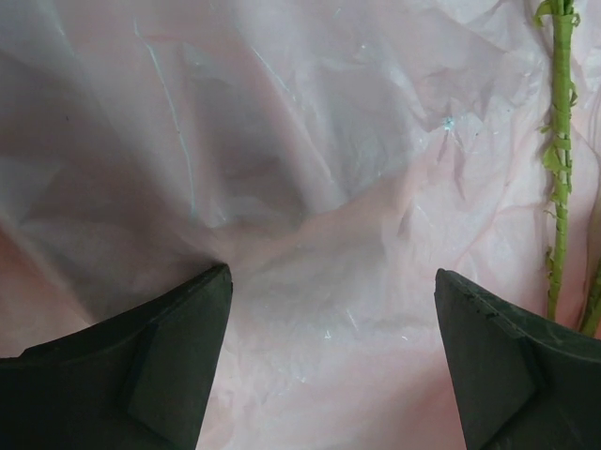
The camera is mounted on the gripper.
The spot at [43, 289] is how far from the camera? [millimetres]
139
i need the depth for the spot at [132, 165]
[millimetres]
132
How far is the spot at [300, 346] from where the picture was taken? [millimetres]
178
Does the spot at [63, 396] lie beyond 90 millimeters of the camera? Answer yes or no.
No
what is distance of the spot at [577, 291] to the camera
[millimetres]
210
Please report the distance between the lens and the spot at [5, 157]. [millimetres]
122
Depth reading at the spot at [433, 413]? [millimetres]
219
